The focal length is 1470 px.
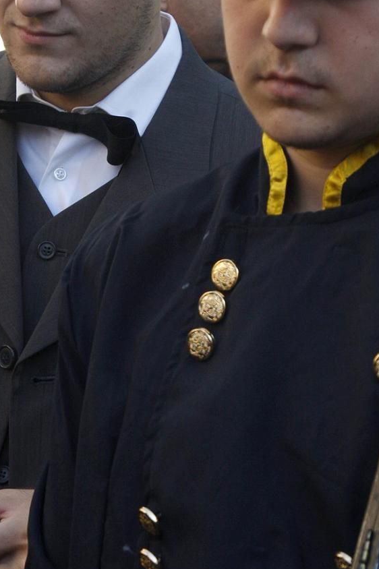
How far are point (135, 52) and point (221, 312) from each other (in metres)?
1.09

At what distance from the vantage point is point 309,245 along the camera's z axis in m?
1.94

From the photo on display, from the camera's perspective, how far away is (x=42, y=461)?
2580 mm

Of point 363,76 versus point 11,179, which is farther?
point 11,179

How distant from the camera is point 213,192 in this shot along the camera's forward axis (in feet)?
7.07

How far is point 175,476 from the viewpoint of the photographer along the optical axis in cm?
190

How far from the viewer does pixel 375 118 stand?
6.17 feet

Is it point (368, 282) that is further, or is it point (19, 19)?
point (19, 19)

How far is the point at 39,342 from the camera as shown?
2590mm

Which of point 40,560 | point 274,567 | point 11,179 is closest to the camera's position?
point 274,567

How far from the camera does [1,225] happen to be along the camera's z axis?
9.00 feet

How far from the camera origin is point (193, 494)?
1873 millimetres

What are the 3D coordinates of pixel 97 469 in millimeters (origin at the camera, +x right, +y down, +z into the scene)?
(-128, 258, 2053)

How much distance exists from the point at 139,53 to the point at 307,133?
3.70 ft

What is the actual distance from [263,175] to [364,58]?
11.2 inches

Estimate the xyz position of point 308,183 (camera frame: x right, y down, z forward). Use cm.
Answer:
(16, -14, 202)

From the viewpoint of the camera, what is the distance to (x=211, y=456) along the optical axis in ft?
6.13

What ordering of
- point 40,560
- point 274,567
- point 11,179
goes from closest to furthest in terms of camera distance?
point 274,567
point 40,560
point 11,179

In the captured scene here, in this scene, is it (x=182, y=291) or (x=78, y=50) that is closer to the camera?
(x=182, y=291)

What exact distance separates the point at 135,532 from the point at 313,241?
46 centimetres

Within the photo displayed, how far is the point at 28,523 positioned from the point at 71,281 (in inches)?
14.7

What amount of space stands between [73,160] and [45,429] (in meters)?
0.56

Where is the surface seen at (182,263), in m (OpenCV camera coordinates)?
(-0.01, -0.03, 2.10)
